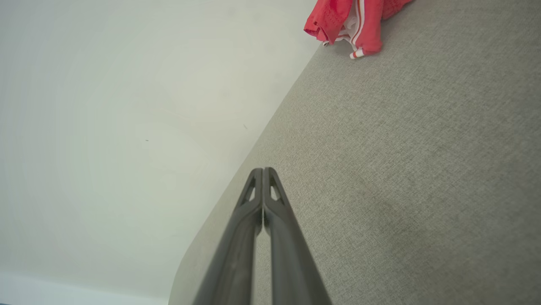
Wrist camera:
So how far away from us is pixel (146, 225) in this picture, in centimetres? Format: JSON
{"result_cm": 79.2}

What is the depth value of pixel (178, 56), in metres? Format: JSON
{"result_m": 0.538}

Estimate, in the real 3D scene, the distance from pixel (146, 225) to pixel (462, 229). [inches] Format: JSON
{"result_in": 36.0}

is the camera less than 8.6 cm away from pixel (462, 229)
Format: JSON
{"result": false}

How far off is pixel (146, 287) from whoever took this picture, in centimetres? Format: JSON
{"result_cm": 97.0}

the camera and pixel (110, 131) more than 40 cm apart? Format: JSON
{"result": true}

